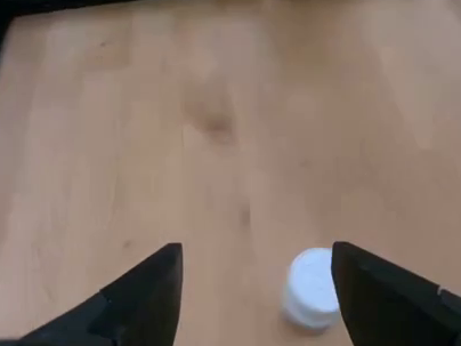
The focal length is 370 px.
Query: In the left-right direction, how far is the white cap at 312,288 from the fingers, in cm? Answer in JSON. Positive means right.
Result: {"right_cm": 2.8}
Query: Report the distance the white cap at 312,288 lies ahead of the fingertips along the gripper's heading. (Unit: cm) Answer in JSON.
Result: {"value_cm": 5.4}
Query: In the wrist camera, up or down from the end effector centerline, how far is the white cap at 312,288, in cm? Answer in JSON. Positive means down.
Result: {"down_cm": 4.6}
